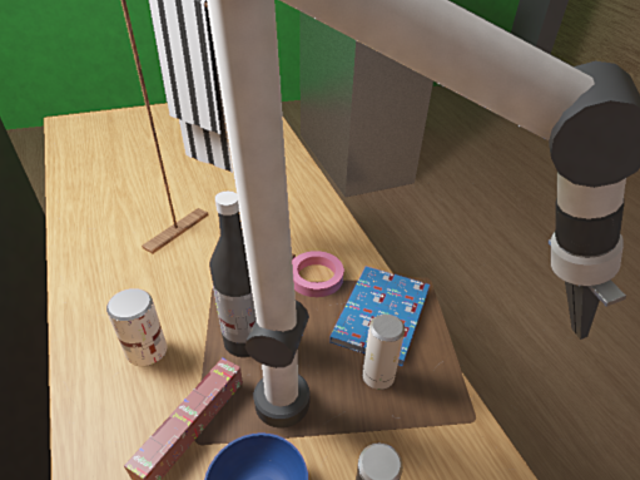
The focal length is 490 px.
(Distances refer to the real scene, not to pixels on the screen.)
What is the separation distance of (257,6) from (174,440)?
0.555 meters

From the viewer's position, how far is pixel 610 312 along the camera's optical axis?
2.121 meters

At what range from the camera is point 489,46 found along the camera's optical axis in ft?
1.092

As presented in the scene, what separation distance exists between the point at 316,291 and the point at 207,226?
0.317 m

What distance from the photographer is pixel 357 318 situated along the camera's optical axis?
876 mm

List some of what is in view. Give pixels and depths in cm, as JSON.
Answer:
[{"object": "book", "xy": [376, 301], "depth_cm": 91.0}, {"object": "can", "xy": [137, 326], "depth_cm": 75.0}, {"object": "bottle", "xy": [232, 277], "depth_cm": 70.9}]

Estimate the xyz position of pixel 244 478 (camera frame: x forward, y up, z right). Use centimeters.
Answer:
(67.0, -33.2, -10.4)

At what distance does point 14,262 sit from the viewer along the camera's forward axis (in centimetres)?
116.2

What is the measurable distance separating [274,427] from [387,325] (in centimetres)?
23.2

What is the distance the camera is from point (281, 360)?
0.625 m

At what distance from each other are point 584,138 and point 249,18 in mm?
255

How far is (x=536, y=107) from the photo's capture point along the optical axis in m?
0.337

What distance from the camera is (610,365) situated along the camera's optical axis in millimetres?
1900

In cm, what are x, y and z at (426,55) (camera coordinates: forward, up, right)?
(34.4, 12.7, 7.4)

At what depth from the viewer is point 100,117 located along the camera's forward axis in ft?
4.768
